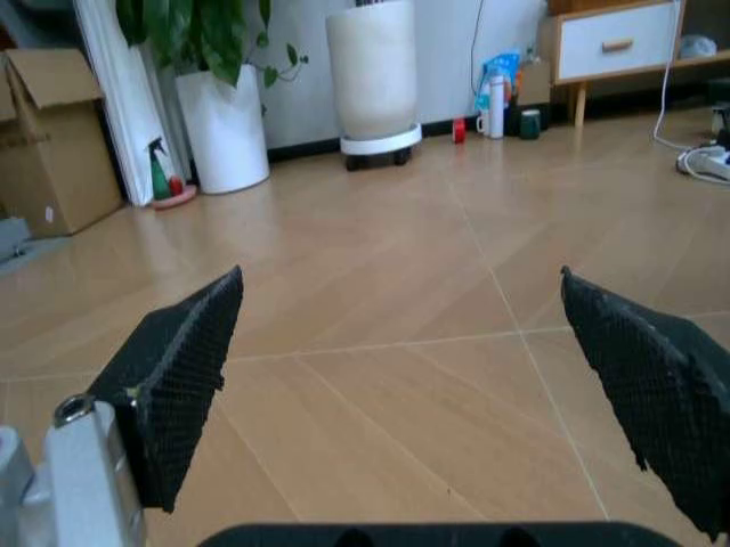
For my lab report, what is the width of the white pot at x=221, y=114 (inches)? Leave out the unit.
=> 13.4
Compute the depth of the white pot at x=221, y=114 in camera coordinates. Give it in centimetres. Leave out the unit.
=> 166.3
